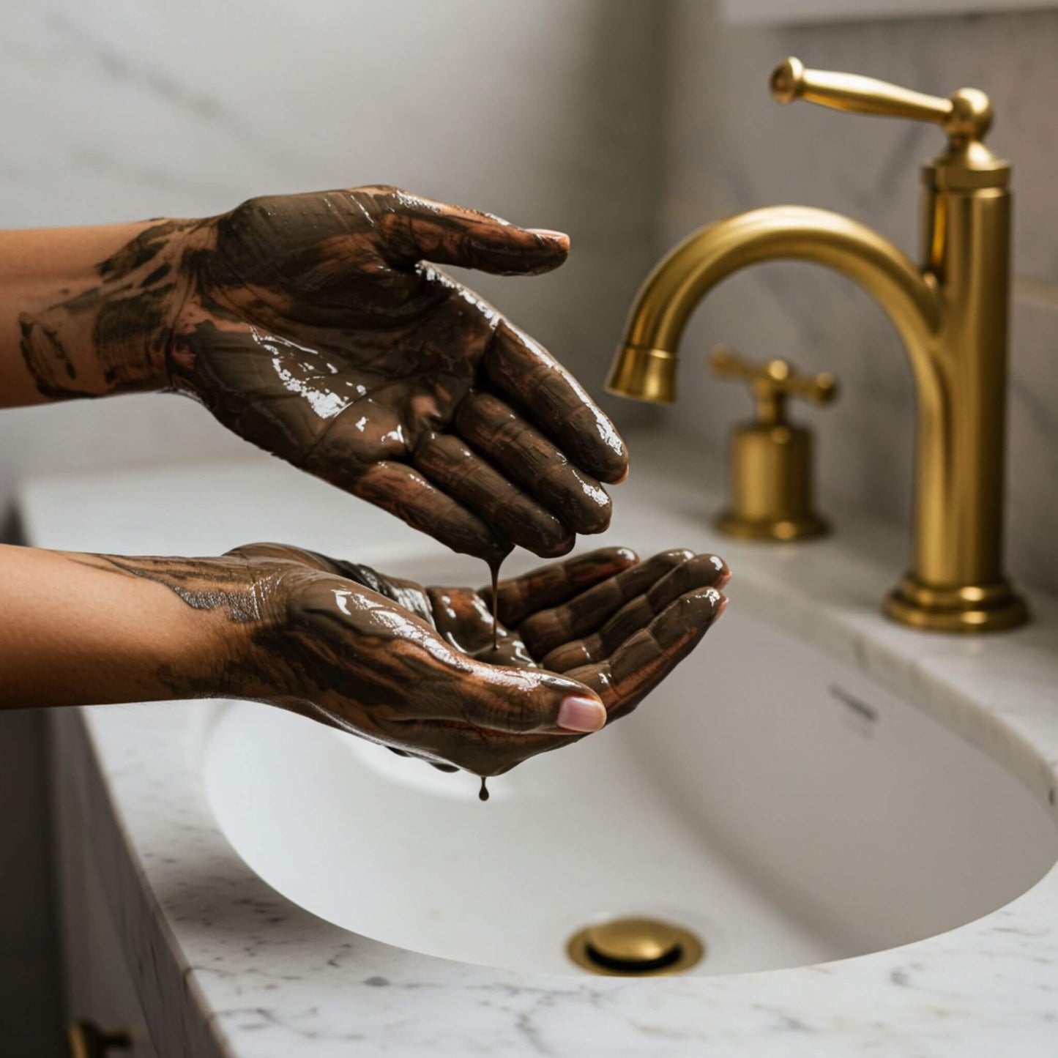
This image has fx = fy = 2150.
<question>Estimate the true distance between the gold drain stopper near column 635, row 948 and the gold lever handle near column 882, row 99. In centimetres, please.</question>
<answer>39.7cm</answer>
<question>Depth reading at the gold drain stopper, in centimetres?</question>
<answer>97.3cm</answer>
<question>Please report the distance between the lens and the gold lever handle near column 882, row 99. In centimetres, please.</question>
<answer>96.4cm</answer>
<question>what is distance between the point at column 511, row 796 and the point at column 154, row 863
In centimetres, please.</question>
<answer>30.3cm</answer>
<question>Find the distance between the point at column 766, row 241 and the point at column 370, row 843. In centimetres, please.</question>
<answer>34.1cm</answer>
